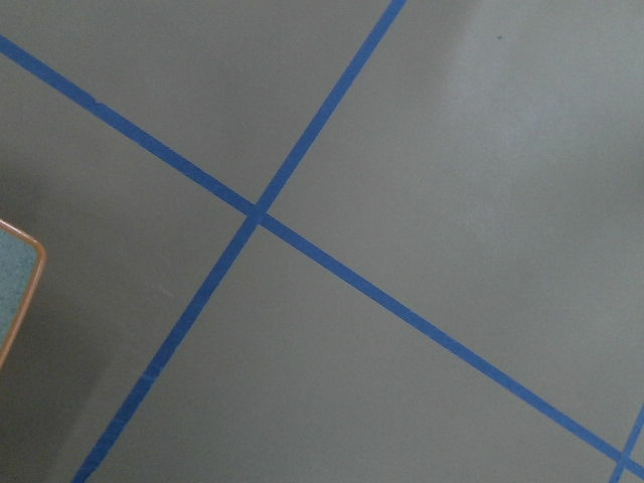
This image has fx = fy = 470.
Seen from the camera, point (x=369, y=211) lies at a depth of 37.1 cm.
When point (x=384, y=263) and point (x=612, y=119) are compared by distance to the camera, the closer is point (x=384, y=263).
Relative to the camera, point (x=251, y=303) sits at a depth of 34.5 cm.
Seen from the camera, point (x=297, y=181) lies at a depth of 35.6 cm.
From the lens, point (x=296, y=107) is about 35.7 cm away.
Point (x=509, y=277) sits 40.1 cm from the camera.
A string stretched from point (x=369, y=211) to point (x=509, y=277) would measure 13.8 cm.
